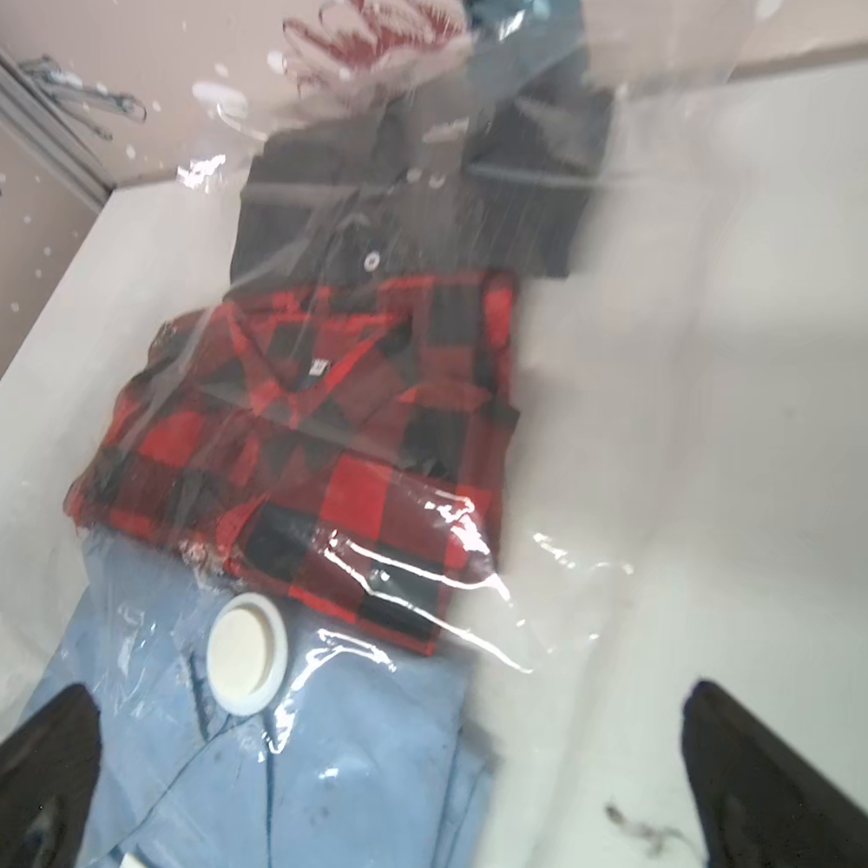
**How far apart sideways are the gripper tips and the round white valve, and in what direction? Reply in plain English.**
Roughly 6.6 cm to the left for the round white valve.

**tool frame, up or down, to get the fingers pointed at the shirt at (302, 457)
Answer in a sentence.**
In the tool frame, pointing straight at the shirt at (302, 457) requires the gripper to move down.

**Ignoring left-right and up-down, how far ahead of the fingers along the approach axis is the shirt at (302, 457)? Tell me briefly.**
Roughly 21.9 cm ahead of the tips.

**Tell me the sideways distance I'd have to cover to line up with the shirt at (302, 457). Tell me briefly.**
Best guess: 4.6 cm to the left.

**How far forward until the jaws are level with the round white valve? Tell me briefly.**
14.5 cm ahead.

